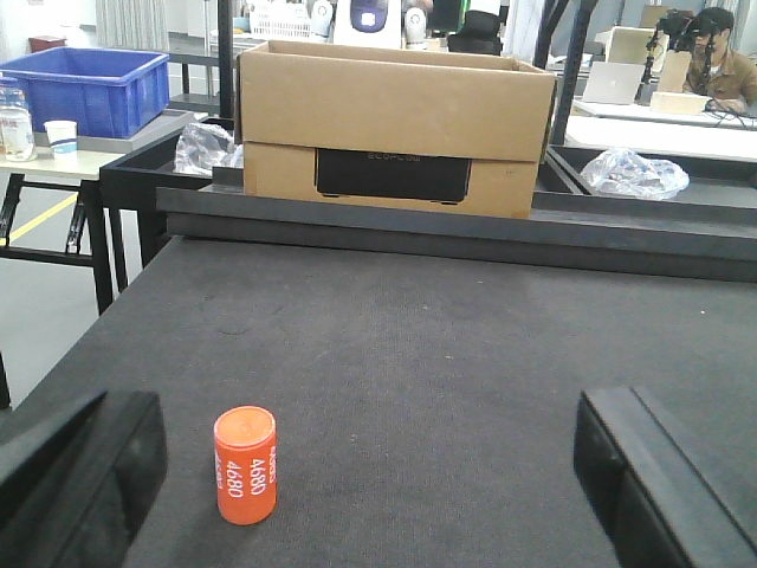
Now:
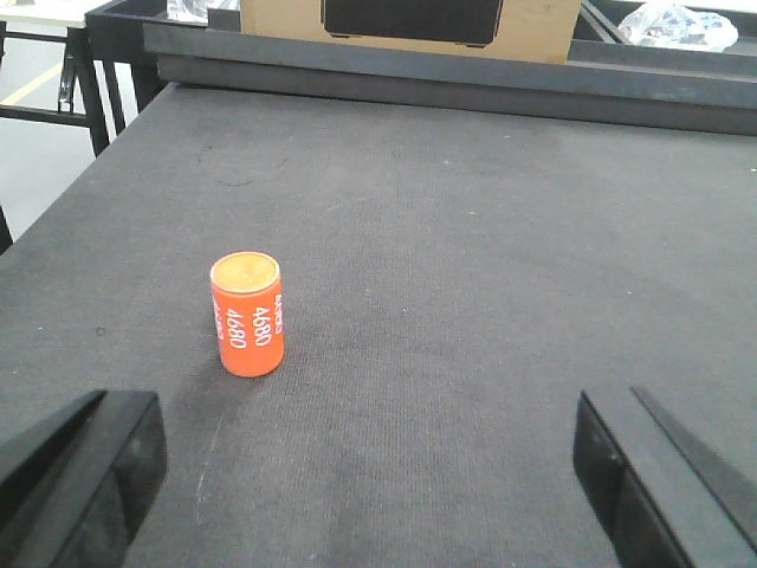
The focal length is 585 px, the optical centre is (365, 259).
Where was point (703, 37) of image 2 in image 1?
[658, 181]
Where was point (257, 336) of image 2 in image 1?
[253, 486]
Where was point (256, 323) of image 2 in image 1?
[252, 474]
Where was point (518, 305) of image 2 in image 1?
[491, 448]
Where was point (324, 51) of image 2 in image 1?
[316, 209]
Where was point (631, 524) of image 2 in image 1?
on the gripper
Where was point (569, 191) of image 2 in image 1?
[536, 334]
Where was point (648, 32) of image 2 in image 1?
[609, 176]
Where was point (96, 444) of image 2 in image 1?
on the gripper
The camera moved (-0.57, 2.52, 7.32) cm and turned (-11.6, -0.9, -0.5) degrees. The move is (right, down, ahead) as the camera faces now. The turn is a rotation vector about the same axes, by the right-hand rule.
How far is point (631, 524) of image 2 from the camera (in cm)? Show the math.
Same point in image 1: it moves with the camera, so can't triangulate
Estimated depth ≈ 8.5 cm
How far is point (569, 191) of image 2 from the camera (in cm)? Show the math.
Same point in image 1: (536, 334)
Lens distortion: small
Corrected for the turn = (536, 334) rotated by (11.6, 0.9, 0.5) degrees = (545, 217)
Parallax in y = 217 - 191 = 26 px
Pixels from centre = 217 - 259 = -42 px
Depth = (focal length · move down - pixels from centre · move ahead) / parallax = (585 · 2.52 - (-42) · 7.32) / 26 = (1474.2 - (-307.44)) / 26 = 1781.64 / 26 = 68.5 cm
